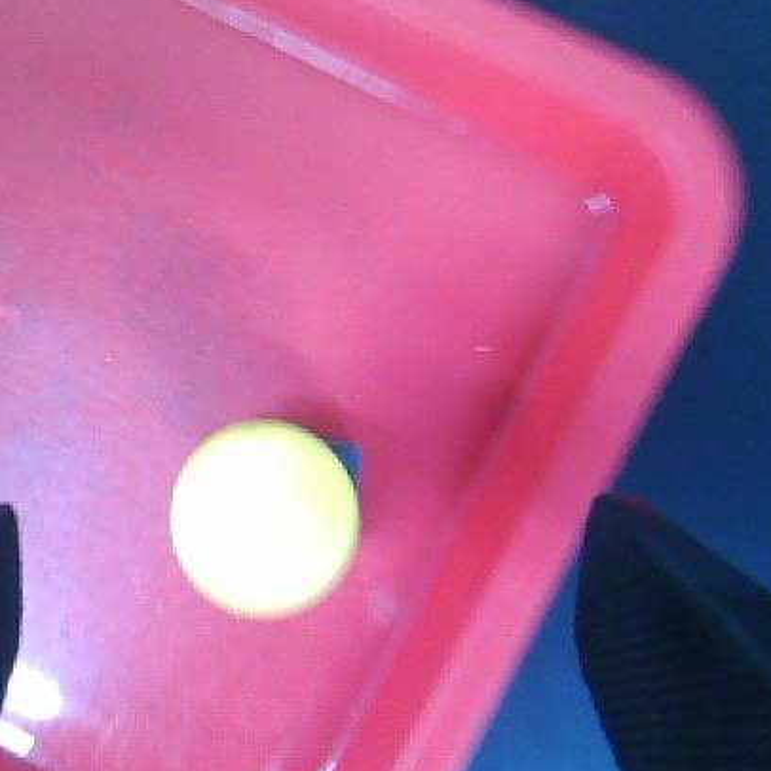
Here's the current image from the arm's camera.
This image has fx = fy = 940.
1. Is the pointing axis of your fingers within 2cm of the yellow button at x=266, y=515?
No
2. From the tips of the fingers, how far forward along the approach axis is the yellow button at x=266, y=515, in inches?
2.7in
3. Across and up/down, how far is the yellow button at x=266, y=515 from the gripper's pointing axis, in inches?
0.2in to the left, then 1.4in down
